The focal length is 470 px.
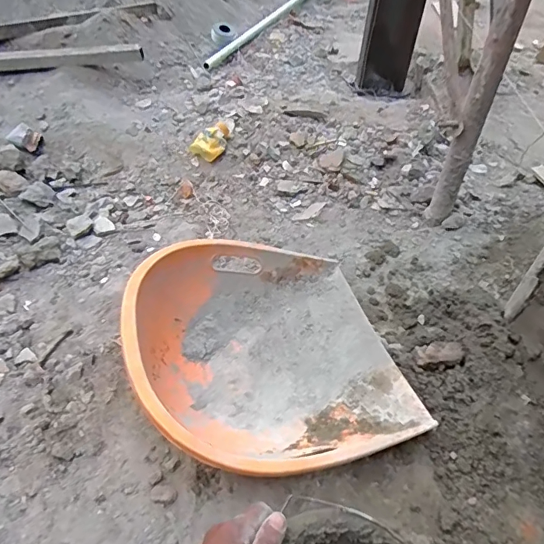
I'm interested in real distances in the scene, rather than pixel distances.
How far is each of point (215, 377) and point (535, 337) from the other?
0.507 m

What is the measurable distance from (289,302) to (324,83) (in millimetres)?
974

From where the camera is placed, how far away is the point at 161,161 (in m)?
1.153

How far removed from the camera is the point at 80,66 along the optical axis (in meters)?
1.277

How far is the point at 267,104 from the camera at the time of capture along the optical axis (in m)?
1.325

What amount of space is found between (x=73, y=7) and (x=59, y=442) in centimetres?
130.0

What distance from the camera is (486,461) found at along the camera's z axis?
66.9cm

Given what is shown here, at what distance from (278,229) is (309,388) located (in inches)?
16.01

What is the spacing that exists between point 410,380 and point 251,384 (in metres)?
0.252

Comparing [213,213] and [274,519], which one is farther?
[213,213]

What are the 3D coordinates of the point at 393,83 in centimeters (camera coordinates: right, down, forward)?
(40.3, -62.6, 154.3)

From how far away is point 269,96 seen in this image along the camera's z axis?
1394 mm

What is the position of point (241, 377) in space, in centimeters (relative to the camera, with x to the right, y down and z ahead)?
(-4.8, 16.7, 73.3)

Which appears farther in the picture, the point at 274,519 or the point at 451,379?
the point at 451,379

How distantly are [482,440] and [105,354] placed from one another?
59.9 cm

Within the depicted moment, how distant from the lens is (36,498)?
618 mm

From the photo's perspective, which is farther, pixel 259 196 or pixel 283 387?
pixel 259 196

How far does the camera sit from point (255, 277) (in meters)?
0.838

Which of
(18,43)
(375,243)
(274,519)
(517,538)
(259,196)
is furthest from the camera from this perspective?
(18,43)

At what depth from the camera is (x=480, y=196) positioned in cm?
103.9

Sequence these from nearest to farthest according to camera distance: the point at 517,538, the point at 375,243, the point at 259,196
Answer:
the point at 517,538 → the point at 375,243 → the point at 259,196

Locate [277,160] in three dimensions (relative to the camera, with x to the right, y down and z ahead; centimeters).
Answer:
(1.4, -27.7, 115.2)

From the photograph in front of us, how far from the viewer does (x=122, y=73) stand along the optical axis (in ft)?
4.292
